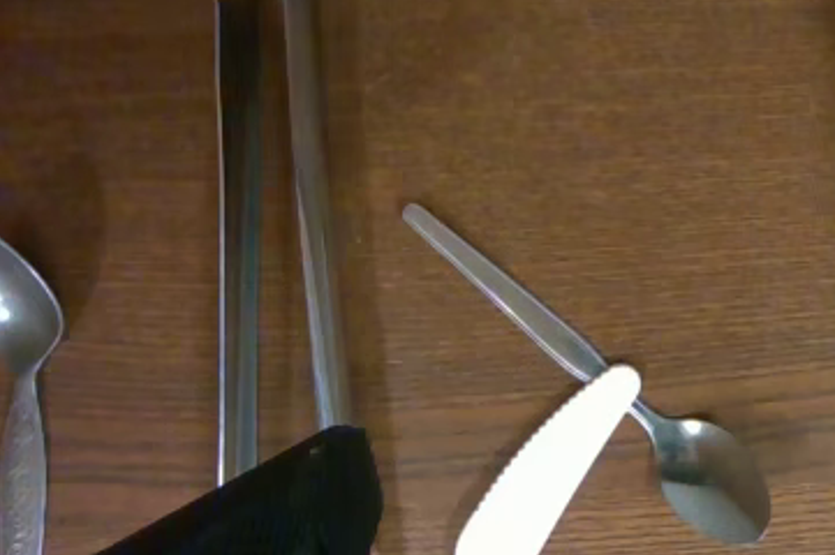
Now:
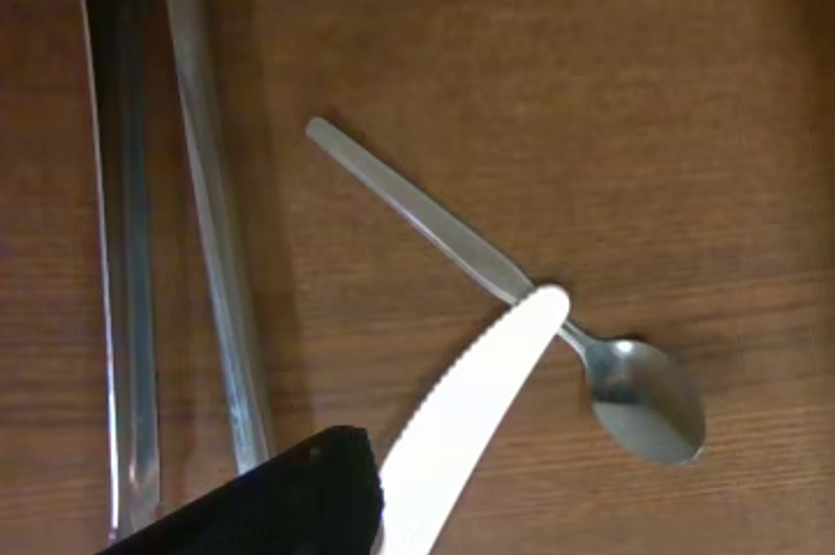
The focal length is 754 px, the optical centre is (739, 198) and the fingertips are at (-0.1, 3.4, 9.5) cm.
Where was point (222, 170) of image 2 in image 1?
[327, 251]
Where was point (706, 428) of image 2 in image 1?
[771, 509]
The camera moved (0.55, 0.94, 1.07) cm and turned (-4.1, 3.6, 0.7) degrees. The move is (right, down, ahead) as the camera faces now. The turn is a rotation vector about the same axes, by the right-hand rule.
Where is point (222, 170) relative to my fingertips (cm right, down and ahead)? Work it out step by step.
Match in image 1: (327, 251)
Lens distortion: small
Corrected for the turn = (327, 251) rotated by (4.1, -3.6, -0.7) degrees = (265, 203)
Parallax in x = 265 - 222 = 43 px
Pixels from centre = 265 - 739 = -474 px
Depth = (focal length × move right - pixels from centre × move ahead) / parallax = (754 × 0.55 - (-474) × 1.07) / 43 = (414.7 - (-507.18)) / 43 = 921.88 / 43 = 21.4 cm
Right of the camera ≈ -14.9 cm
Down from the camera ≈ -0.8 cm
From the fingertips = (right, down, depth) - fingertips = (-14.9, -0.8, 21.4) - (-0.1, 3.4, 9.5) = (-14.8, -4.2, 11.9) cm
Would closing now pinch that exact spot? no
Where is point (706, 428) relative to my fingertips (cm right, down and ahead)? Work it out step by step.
Match in image 1: (771, 509)
Lens distortion: small
Corrected for the turn = (771, 509) rotated by (4.1, -3.6, -0.7) degrees = (727, 447)
Parallax in x = 727 - 706 = 21 px
Pixels from centre = 727 - 739 = -12 px
Depth = (focal length × move right - pixels from centre × move ahead) / parallax = (754 × 0.55 - (-12) × 1.07) / 21 = (414.7 - (-12.84)) / 21 = 427.54 / 21 = 20.4 cm
Right of the camera = (x - centre x) × depth / focal length = (706 - 739) × 20.4 / 754 = -0.9 cm
Down from the camera = (y - centre y) × depth / focal length = (428 - 198) × 20.4 / 754 = 6.2 cm
From the fingertips = (right, down, depth) - fingertips = (-0.9, 6.2, 20.4) - (-0.1, 3.4, 9.5) = (-0.8, 2.8, 10.9) cm
Would closing now pinch that exact spot? no
